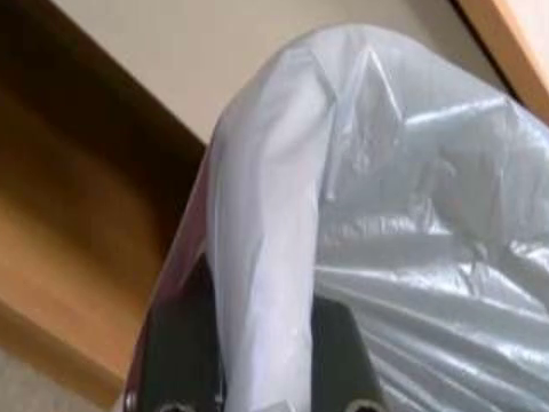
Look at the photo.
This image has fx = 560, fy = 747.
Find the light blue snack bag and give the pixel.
Not in this picture

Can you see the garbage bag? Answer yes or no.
Yes

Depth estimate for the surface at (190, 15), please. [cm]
32.1 cm

